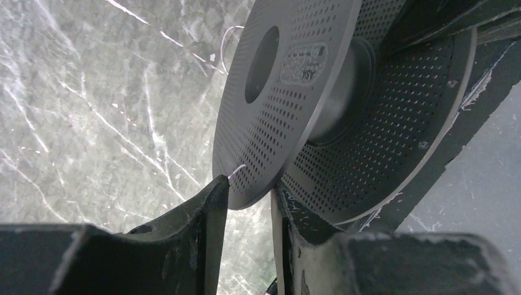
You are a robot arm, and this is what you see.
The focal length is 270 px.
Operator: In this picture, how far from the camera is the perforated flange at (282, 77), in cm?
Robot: around 14.1 centimeters
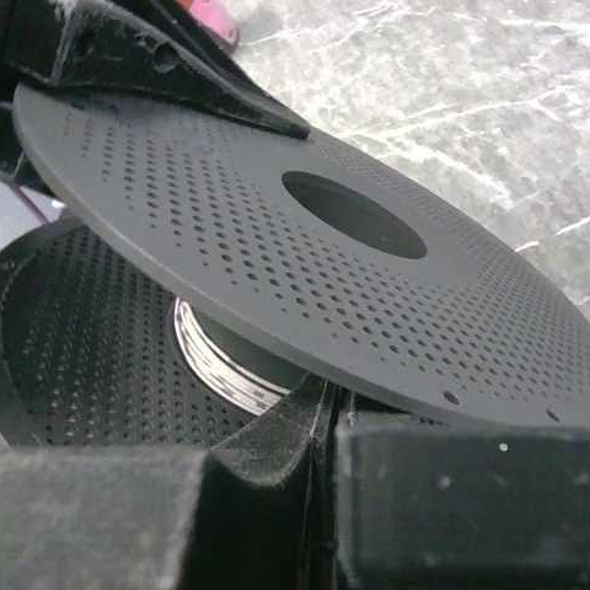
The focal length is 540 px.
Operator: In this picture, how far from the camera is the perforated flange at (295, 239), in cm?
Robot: around 13.0 centimeters
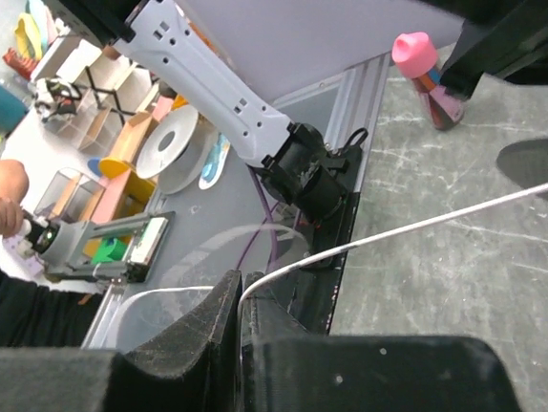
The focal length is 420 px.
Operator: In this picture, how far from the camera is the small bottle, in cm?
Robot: around 45.2 centimeters
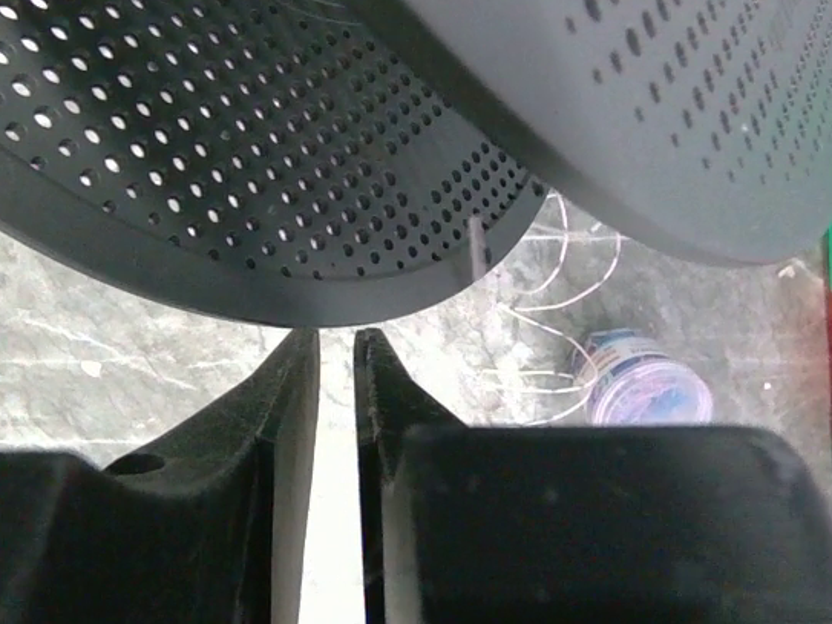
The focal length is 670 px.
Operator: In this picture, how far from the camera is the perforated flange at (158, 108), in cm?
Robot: around 9.7 centimeters
